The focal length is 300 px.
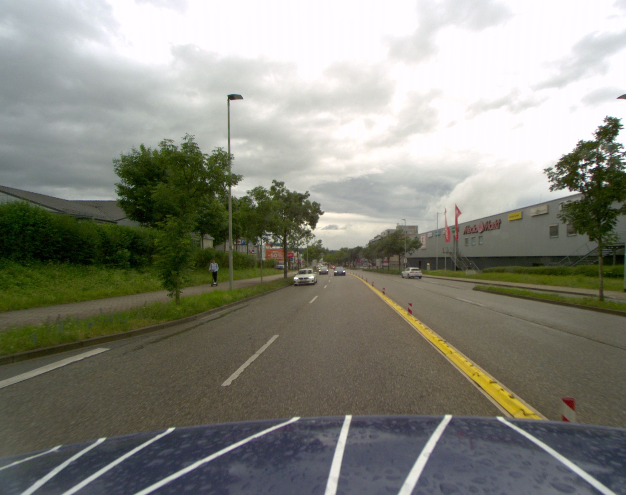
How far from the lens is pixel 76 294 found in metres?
14.0

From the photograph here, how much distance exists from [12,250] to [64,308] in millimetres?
5486

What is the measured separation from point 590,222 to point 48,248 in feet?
80.3

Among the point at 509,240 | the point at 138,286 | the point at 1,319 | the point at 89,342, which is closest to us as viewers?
the point at 89,342

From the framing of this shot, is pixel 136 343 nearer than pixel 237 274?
Yes

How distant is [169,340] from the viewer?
7.85 meters

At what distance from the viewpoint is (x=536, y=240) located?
120 ft

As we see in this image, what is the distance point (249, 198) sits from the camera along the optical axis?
826 inches

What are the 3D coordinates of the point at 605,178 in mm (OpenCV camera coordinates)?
(9628, -2290, 8716)

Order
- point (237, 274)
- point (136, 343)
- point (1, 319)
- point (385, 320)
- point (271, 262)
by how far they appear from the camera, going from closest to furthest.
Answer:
point (136, 343)
point (385, 320)
point (1, 319)
point (237, 274)
point (271, 262)

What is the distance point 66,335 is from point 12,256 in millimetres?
12308

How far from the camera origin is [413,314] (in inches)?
305

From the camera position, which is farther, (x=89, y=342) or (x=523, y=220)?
(x=523, y=220)

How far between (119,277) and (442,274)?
37482mm

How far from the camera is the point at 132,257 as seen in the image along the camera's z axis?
22.5 meters

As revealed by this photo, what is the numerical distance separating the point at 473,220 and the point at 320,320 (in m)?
54.8

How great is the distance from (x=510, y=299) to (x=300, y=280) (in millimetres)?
16656

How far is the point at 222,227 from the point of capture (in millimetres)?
41437

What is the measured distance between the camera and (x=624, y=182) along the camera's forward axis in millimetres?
8442

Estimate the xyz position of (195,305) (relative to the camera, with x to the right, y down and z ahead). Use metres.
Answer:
(-4.22, 2.17, 11.43)

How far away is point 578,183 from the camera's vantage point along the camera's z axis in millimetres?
9521

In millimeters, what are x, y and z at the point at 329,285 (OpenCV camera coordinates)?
(1560, 3244, 24712)

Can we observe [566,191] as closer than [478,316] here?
No
